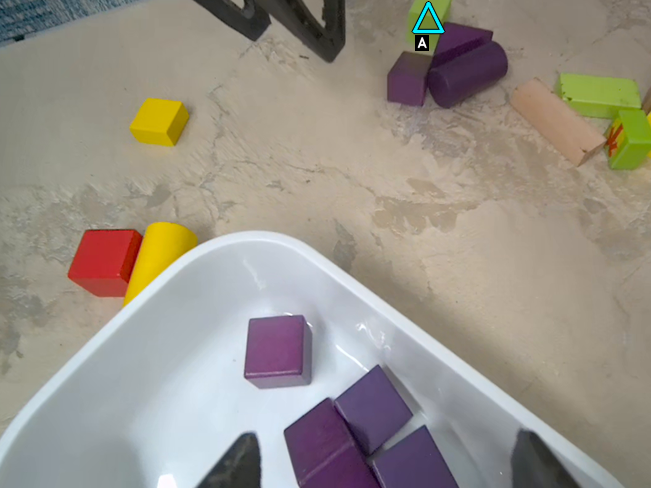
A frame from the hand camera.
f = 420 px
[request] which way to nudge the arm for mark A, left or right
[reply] Right!
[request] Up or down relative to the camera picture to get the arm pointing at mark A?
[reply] Camera frame says up.
